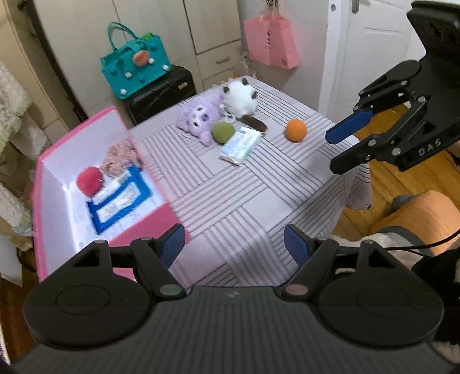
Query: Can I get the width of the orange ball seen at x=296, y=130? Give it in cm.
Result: Approximately 4.1 cm.
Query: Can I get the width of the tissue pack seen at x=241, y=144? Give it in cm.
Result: Approximately 4.7 cm.
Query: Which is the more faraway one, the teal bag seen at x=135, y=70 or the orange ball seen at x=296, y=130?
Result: The teal bag sits farther back.
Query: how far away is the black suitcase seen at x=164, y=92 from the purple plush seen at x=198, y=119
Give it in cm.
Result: Straight line: 63.3 cm.
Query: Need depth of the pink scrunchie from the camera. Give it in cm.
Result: 37.4 cm, roughly.
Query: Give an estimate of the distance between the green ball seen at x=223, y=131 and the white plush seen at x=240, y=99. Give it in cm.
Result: It comes to 8.7 cm.
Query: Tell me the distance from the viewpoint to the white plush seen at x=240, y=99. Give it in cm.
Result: Roughly 42.2 cm.
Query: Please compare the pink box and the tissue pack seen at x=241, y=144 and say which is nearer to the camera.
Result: It looks like the pink box is nearer.
